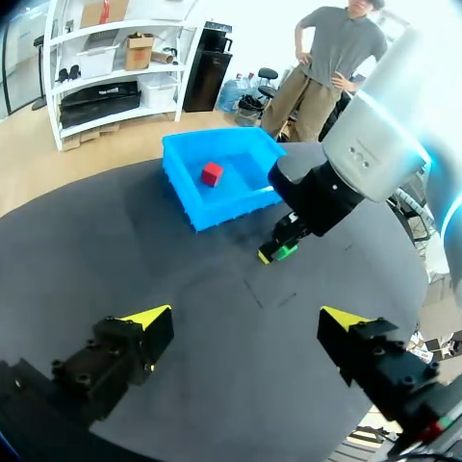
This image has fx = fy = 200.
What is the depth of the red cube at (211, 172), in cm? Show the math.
Physical span ≈ 4.2 cm
Edges: (207, 185), (215, 163)
Span in the image = √((215 − 207)² + (185 − 163)²) = 23 px
Distance from the camera = focal length × physical span / span in the image = 200 × 4.2 / 23 = 36.5 cm
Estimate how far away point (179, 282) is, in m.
0.27
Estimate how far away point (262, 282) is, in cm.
30.8
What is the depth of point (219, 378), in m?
0.22
